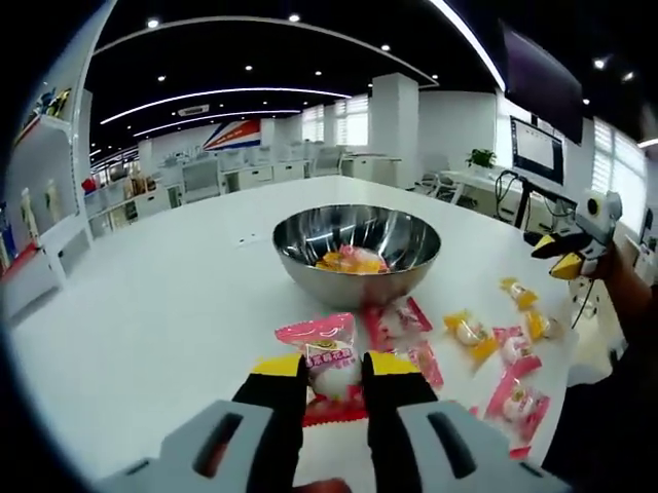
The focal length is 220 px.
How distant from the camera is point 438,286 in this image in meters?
0.297

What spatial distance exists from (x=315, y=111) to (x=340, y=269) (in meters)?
7.179

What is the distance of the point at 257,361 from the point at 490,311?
0.300 m

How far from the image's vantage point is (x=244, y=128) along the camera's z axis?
604.8 centimetres

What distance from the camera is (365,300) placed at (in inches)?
8.10

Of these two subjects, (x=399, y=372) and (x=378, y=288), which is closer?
(x=399, y=372)

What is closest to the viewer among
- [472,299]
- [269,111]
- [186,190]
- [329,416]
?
[329,416]

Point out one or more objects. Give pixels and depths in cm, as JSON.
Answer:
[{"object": "steel bowl", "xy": [357, 250], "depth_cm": 30.1}]

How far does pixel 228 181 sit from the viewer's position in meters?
2.045

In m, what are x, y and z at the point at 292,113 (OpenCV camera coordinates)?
(-1.435, -4.491, 6.002)

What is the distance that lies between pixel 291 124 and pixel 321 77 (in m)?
2.519

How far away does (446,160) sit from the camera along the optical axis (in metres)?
2.444

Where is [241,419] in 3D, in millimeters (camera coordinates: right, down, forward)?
(-29, 52, 47)

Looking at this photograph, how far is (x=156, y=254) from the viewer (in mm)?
386

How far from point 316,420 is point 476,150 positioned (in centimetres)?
302.8

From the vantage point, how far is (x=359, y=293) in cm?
19.3

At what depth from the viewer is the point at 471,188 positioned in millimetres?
2154

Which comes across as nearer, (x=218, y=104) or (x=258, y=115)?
(x=218, y=104)
